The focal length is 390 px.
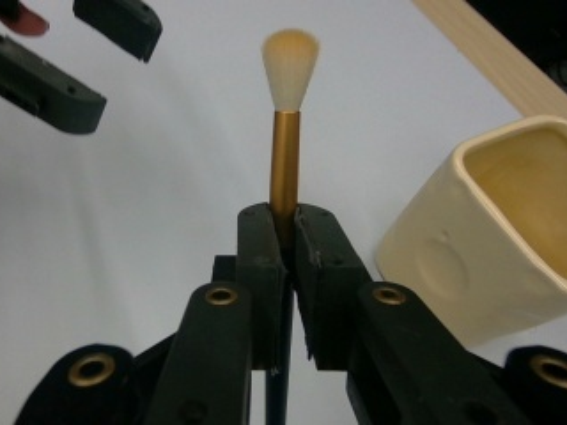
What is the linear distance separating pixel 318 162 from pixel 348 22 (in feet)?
0.67

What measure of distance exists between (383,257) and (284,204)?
0.589ft

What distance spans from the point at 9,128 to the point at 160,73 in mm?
133

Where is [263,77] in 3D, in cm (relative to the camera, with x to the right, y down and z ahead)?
(-2.0, -12.6, 35.8)

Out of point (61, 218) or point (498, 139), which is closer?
point (498, 139)

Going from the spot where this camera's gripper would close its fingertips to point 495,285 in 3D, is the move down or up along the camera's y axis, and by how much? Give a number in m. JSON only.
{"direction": "down", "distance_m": 0.026}

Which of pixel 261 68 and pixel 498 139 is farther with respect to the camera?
pixel 261 68

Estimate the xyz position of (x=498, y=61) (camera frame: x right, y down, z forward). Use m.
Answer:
(0.241, -0.170, 0.453)

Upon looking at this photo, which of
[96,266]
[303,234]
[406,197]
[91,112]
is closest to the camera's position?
[303,234]

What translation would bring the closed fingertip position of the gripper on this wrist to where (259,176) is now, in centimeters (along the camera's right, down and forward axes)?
(-1.8, -3.4, 18.4)

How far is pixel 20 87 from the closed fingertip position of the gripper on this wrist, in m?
0.10

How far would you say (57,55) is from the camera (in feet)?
1.09

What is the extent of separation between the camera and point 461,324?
0.669 feet

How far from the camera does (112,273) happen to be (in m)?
0.24

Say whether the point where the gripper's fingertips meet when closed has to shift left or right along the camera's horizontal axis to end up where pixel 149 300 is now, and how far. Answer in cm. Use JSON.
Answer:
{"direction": "left", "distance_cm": 8.2}

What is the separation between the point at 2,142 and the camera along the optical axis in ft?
0.91

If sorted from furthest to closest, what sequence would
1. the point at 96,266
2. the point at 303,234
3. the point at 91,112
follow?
the point at 96,266, the point at 91,112, the point at 303,234

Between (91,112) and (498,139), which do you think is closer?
(91,112)

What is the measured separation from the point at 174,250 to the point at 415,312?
0.21 m

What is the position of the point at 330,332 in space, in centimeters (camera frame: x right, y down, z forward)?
(0.9, 2.3, 7.4)

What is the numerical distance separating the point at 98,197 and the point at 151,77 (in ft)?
0.44

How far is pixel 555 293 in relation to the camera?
155mm

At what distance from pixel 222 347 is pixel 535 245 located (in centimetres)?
24.4

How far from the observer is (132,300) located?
0.760 feet

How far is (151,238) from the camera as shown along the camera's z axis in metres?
0.26

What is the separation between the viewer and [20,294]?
0.22 m

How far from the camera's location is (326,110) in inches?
13.57
